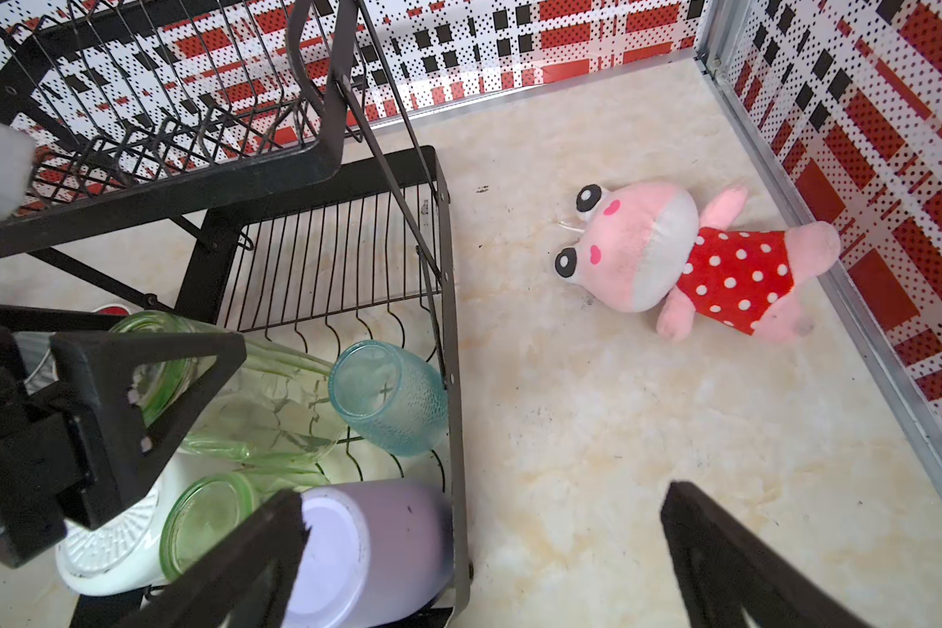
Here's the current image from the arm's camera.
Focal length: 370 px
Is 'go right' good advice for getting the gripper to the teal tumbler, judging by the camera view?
No
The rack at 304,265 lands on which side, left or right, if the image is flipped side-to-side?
Right
